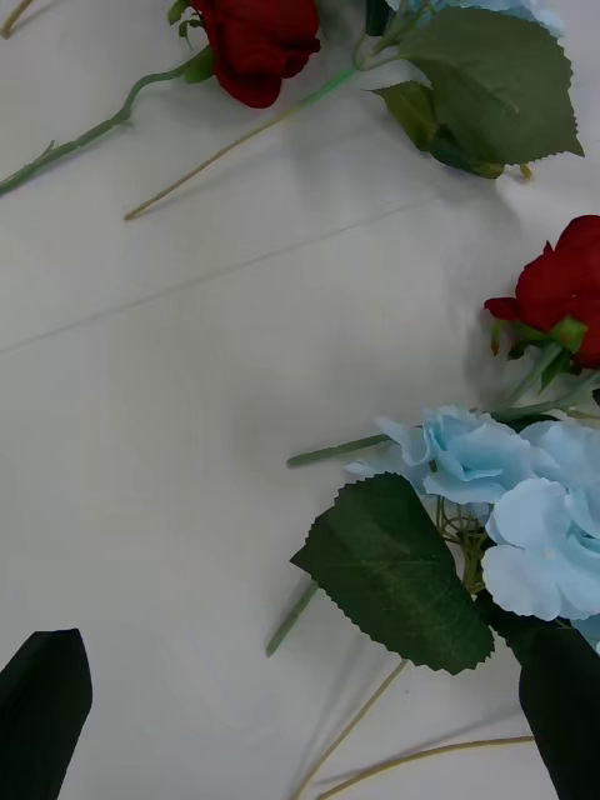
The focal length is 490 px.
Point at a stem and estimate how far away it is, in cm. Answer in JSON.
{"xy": [374, 698], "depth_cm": 29.4}
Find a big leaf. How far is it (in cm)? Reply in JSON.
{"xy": [380, 554], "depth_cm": 21.2}
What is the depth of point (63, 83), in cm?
34.3
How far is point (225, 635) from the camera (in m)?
0.31
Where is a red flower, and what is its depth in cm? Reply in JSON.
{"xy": [250, 51], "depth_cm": 29.5}
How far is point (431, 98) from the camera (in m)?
0.30
